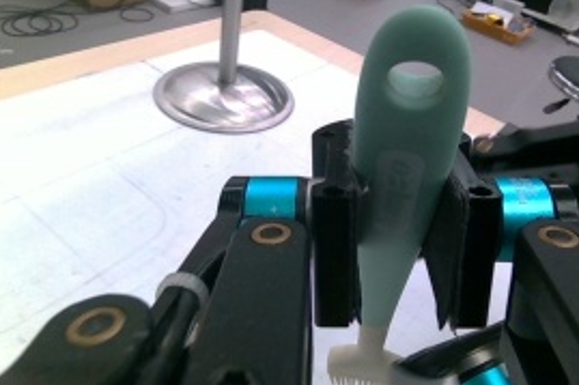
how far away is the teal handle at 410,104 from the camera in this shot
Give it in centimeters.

8 cm

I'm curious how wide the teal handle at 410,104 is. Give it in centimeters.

2 cm

